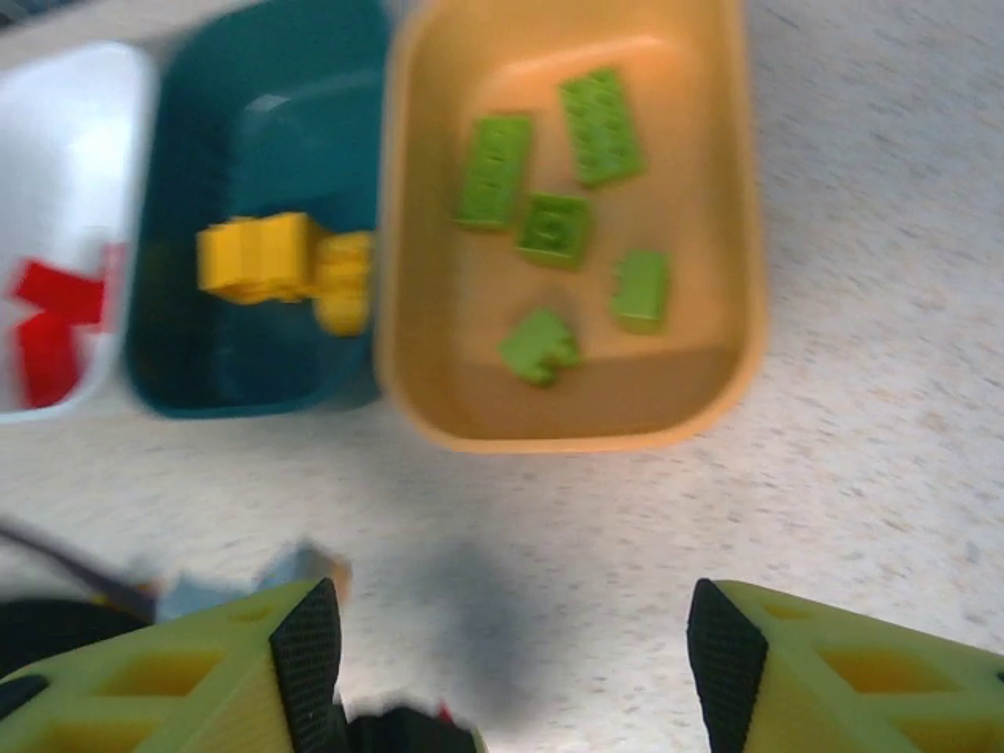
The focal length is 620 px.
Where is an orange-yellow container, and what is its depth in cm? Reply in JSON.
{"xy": [752, 300], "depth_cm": 23.2}
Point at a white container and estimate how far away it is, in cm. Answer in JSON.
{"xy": [63, 157], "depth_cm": 46.9}
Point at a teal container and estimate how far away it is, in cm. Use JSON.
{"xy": [237, 141], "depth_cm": 41.4}
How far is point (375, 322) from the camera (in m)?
0.285
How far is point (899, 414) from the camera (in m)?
0.266
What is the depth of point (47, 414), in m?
0.343
